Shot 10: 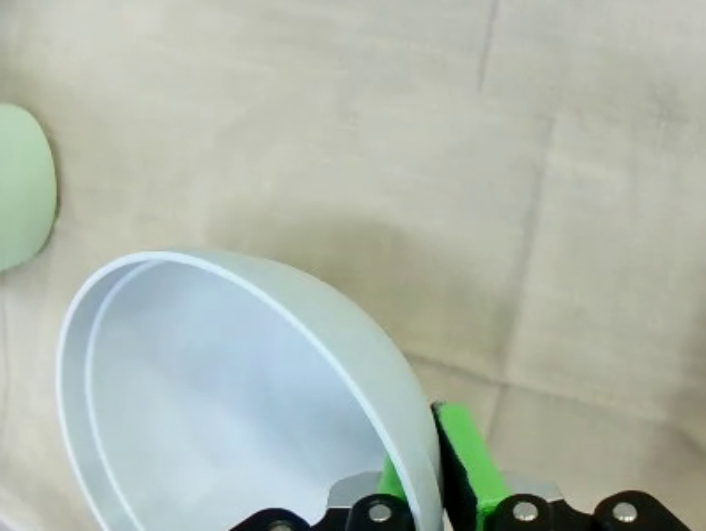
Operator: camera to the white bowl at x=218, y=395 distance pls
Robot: About 194 mm
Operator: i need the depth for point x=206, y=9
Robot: About 200 mm
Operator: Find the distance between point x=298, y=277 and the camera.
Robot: About 154 mm
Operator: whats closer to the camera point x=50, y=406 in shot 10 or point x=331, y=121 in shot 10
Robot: Point x=331, y=121 in shot 10
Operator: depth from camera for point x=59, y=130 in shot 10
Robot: About 232 mm
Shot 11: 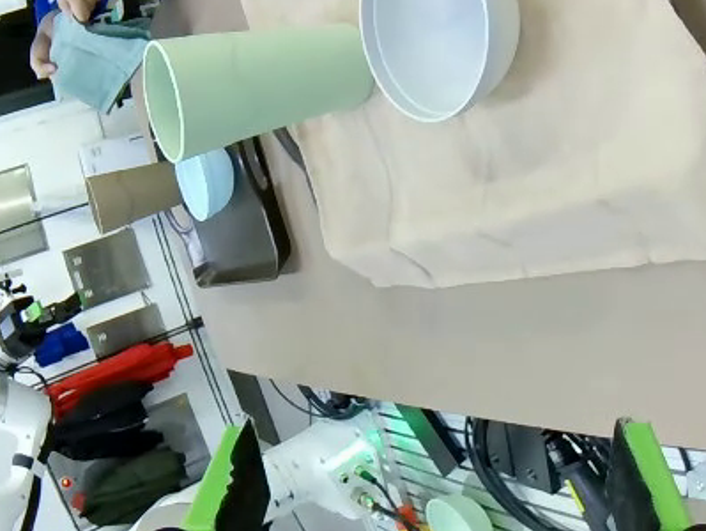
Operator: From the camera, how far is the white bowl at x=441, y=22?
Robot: About 381 mm
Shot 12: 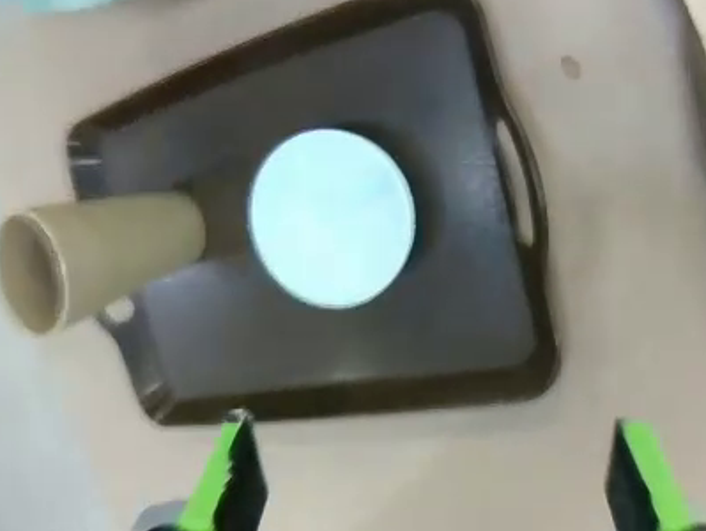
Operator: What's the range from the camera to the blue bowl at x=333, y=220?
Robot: About 414 mm
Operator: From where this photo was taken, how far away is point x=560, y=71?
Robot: About 384 mm
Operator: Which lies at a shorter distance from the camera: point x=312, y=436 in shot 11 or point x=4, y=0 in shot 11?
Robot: Point x=312, y=436 in shot 11
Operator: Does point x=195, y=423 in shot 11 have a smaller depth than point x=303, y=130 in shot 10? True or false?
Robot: False
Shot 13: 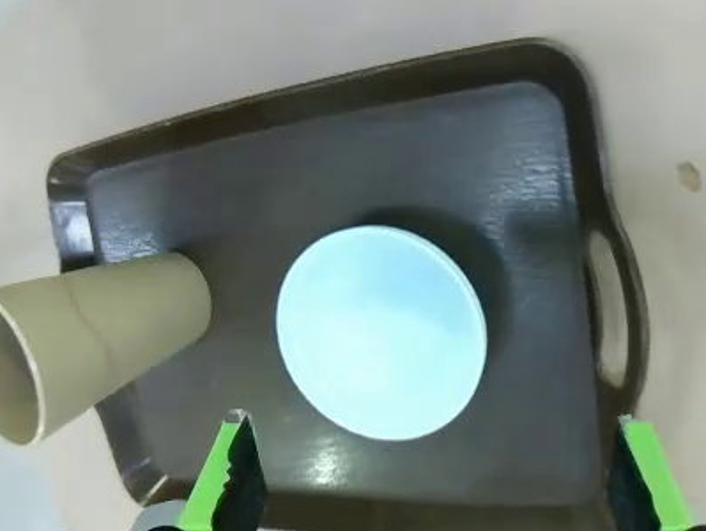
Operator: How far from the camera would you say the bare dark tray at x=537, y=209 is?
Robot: About 333 mm
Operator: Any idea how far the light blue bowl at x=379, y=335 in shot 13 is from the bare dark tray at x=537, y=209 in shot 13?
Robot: About 107 mm
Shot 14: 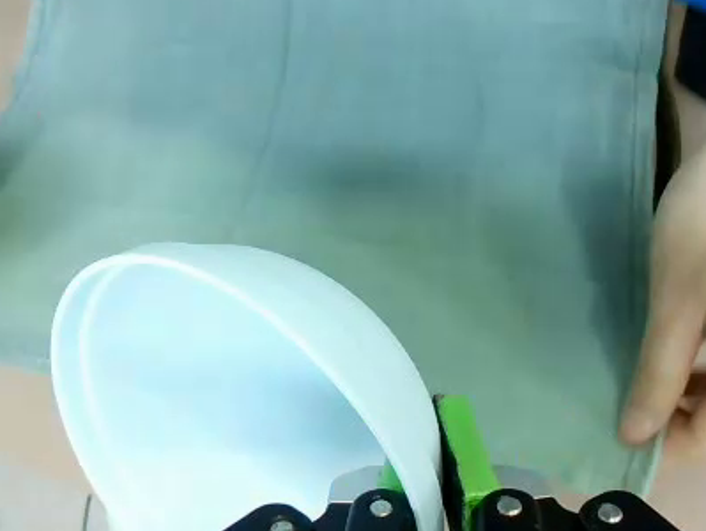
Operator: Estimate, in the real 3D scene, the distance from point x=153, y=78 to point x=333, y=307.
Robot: About 296 mm
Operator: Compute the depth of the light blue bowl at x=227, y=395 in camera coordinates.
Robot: About 189 mm
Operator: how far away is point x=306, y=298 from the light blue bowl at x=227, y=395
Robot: About 67 mm
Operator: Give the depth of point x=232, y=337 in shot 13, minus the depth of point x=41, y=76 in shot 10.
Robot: 206 mm
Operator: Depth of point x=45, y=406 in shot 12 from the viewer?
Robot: About 2183 mm
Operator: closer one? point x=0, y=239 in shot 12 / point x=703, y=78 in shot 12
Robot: Point x=703, y=78 in shot 12
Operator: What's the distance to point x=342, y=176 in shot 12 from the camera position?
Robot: About 404 mm
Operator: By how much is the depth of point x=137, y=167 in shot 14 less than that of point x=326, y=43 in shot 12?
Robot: 65 mm
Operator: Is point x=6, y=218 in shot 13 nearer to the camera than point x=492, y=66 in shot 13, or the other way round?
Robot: Point x=492, y=66 in shot 13
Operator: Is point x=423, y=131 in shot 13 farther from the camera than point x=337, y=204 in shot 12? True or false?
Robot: False
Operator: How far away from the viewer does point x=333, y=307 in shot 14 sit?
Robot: About 142 mm
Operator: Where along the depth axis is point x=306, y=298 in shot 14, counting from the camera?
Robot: About 138 mm
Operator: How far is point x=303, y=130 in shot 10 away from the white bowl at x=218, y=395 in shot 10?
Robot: About 86 mm
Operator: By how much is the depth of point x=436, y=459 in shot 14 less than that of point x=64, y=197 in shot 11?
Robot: 3990 mm
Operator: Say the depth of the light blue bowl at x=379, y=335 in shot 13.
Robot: About 329 mm
